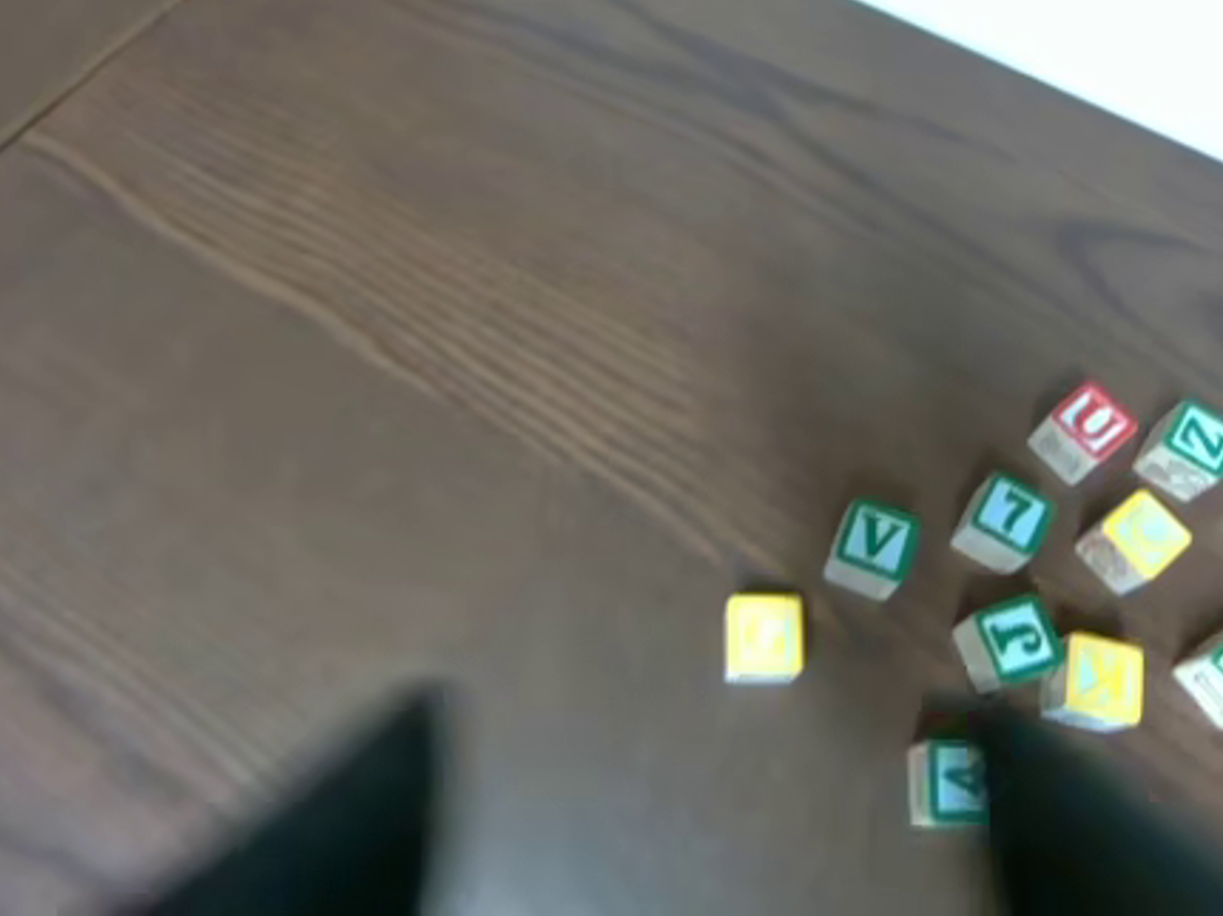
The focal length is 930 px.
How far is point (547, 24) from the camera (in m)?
0.55
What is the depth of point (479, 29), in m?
0.55
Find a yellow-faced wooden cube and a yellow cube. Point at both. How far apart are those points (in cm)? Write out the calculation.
Yellow-faced wooden cube: pixel (1133, 544), depth ≈ 39.5 cm
Yellow cube: pixel (760, 613), depth ≈ 37.7 cm
Difference across the image ≈ 16.3 cm
Depth difference = 39.5 - 37.7 = 1.8 cm
Straight-line distance = √(difference across the image² + depth difference²) = √(16.3² + 1.8²) = 16.4 cm
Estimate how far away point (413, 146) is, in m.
0.51
